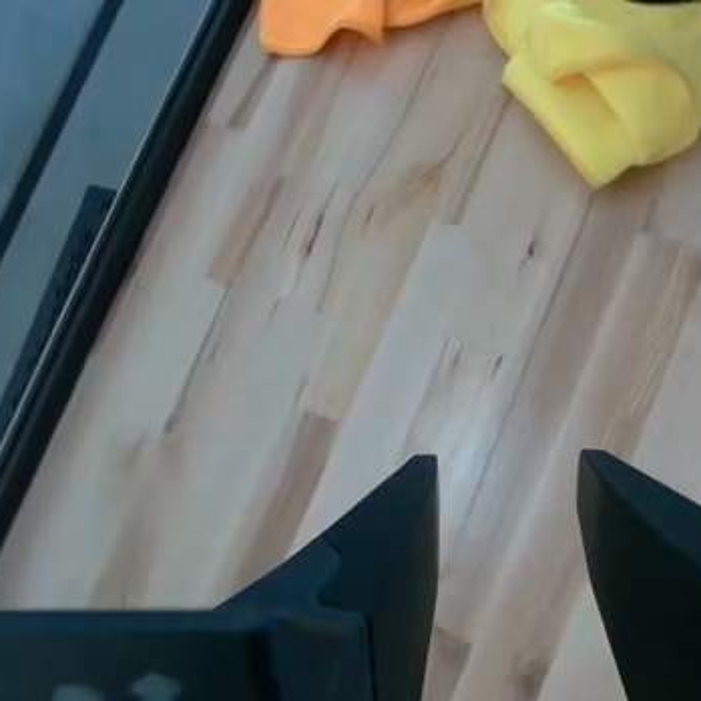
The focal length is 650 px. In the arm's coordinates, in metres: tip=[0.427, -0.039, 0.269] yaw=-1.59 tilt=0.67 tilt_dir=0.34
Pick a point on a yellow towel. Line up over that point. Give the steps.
Yellow towel: at (631, 73)
Spot straight below the gripper: (596, 530)
Gap right in the picture: about 0.039 m
Gap up in the picture: about 0.251 m
Picture right, in the arm's axes = (cos(yaw), sin(yaw)) = (cos(-1.59), sin(-1.59)) = (-0.019, -1.000)
Picture up, in the arm's axes = (-sin(yaw), cos(yaw)) = (1.000, -0.019)
Move = gap right * picture right + gap up * picture up = 0.039 * (-0.019, -1.000) + 0.251 * (1.000, -0.019) = (0.250, -0.044) m
Target = tip + move = (0.427, -0.039) + (0.250, -0.044) = (0.677, -0.083) m
Length of the move = sqrt(0.250^2 + (-0.044)^2) = 0.254 m
Lined up to begin with (within 0.02 m)? 0.254 >= 0.02, so no
